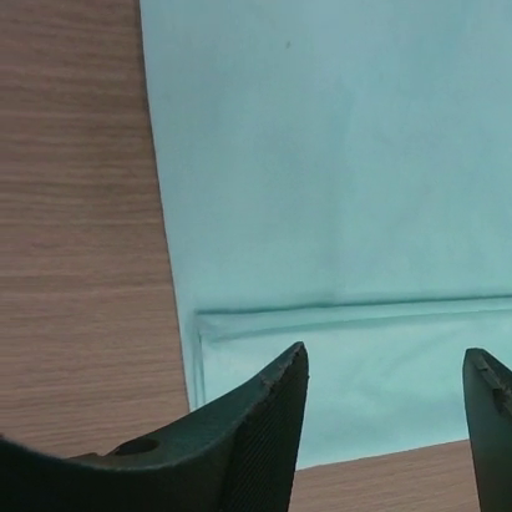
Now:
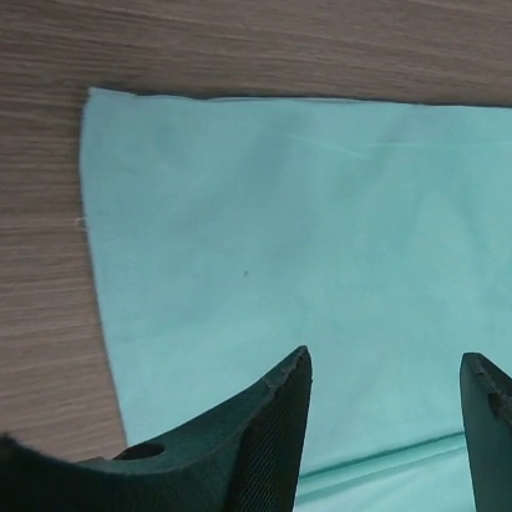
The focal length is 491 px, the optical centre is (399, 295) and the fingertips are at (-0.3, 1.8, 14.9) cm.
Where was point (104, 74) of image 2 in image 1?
out of view
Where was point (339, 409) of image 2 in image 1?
[380, 235]
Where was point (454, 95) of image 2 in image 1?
out of view
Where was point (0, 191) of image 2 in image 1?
out of view
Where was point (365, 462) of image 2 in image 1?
[404, 305]
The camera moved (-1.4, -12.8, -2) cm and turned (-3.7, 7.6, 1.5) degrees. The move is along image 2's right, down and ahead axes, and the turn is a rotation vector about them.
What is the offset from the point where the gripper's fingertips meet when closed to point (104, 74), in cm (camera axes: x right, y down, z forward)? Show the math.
Match in image 1: out of view, so can't triangulate
Depth ~ 20.1 cm
Right of the camera ~ -12.3 cm
Down from the camera ~ -9.2 cm
Offset = (right, down, depth) - fingertips = (-12.3, -9.2, 20.1) - (-0.3, 1.8, 14.9) = (-12.0, -11.0, 5.2) cm
Is that point where the fingertips would close? no
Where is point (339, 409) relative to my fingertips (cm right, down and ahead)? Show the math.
Match in image 1: (380, 235)
Lens distortion: small
Without the rotation = (380, 235) rotated by (3.7, -7.6, -1.5) degrees = (311, 203)
Parallax in y = 203 - 409 = -206 px
Pixels from centre = 203 - 295 = -92 px
Depth = (focal length * move down - pixels from centre * move ahead) / parallax = (491 * (-12.8) - (-92) * (-2)) / (-206) = (-6284.8 - 184) / (-206) = -6468.8 / (-206) = 31.4 cm
Right of the camera = (x - centre x) * depth / focal length = (339 - 399) * 31.4 / 491 = -3.8 cm
Down from the camera = (y - centre y) * depth / focal length = (409 - 295) * 31.4 / 491 = 7.3 cm
Offset = (right, down, depth) - fingertips = (-3.8, 7.3, 31.4) - (-0.3, 1.8, 14.9) = (-3.5, 5.5, 16.5) cm
Is that point where the fingertips would close? no
